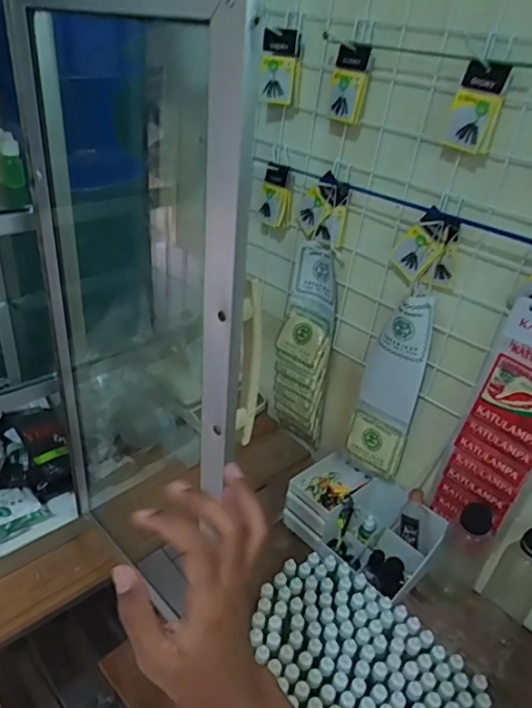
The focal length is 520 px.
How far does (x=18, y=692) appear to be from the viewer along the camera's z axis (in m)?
0.953

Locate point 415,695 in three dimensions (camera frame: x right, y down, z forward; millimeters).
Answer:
(186, 426, 649)

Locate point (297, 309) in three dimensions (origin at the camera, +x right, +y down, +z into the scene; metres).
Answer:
(0.053, -0.076, 0.885)

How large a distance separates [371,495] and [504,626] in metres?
0.271

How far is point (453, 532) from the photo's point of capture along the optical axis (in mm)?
826

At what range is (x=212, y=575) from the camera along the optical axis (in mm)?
333

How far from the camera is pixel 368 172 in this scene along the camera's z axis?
0.728 metres

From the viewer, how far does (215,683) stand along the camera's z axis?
0.333 m

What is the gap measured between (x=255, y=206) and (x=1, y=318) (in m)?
0.441

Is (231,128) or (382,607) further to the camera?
(382,607)

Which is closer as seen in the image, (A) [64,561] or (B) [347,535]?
(A) [64,561]

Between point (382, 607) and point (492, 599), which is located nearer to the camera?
point (382, 607)

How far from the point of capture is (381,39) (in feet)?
2.165

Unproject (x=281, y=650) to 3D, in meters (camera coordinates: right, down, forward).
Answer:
(0.021, 0.387, 0.681)

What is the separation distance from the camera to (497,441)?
26.99 inches

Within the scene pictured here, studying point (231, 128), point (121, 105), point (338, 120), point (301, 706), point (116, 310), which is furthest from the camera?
point (116, 310)

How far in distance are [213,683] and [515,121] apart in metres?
0.623

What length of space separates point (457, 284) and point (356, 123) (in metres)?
0.261

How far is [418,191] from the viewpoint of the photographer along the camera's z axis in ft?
2.263

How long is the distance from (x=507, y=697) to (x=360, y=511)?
31.1 centimetres

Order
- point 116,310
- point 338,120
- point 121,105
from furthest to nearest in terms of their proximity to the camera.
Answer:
point 116,310 > point 121,105 > point 338,120

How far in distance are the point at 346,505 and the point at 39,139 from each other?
2.164 feet

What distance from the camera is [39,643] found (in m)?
1.003
